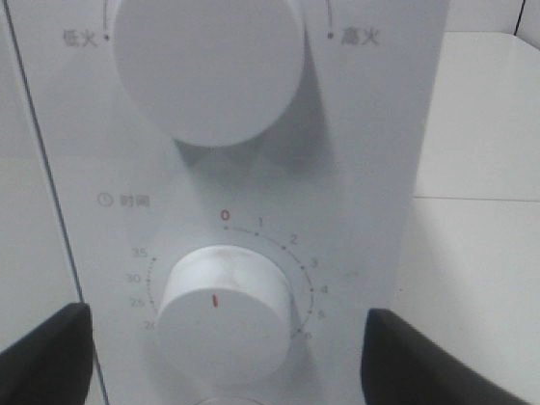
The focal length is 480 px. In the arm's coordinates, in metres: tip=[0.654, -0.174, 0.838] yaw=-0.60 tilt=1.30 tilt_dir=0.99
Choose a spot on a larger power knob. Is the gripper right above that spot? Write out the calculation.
Larger power knob: pixel (208, 57)
Going straight down, the gripper lands at: (232, 339)
Gap right in the image ≈ 0.000 m
Gap up in the image ≈ 0.009 m
Image right, in the arm's axes = (cos(yaw), sin(yaw)) = (cos(-0.60), sin(-0.60)) = (0.825, -0.565)
Image up, in the arm's axes = (-sin(yaw), cos(yaw)) = (0.565, 0.825)
Move = gap right * image right + gap up * image up = 0.000 * (0.825, -0.565) + 0.009 * (0.565, 0.825) = (0.005, 0.007) m
Target = tip + move = (0.654, -0.174) + (0.005, 0.007) = (0.659, -0.167) m
Distance to move = sqrt(0.005^2 + 0.007^2) = 0.009 m
Lined up (within 0.02 m)? 0.009 < 0.02, so yes
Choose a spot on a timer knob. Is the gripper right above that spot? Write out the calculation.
Timer knob: pixel (225, 312)
Going straight down, the gripper lands at: (232, 339)
Gap right in the image ≈ -0.001 m
Gap up in the image ≈ 0.004 m
Image right, in the arm's axes = (cos(yaw), sin(yaw)) = (cos(-0.60), sin(-0.60)) = (0.825, -0.565)
Image up, in the arm's axes = (-sin(yaw), cos(yaw)) = (0.565, 0.825)
Move = gap right * image right + gap up * image up = -0.001 * (0.825, -0.565) + 0.004 * (0.565, 0.825) = (0.001, 0.004) m
Target = tip + move = (0.654, -0.174) + (0.001, 0.004) = (0.655, -0.170) m
Distance to move = sqrt(0.001^2 + 0.004^2) = 0.004 m
Lined up (within 0.02 m)? 0.004 < 0.02, so yes
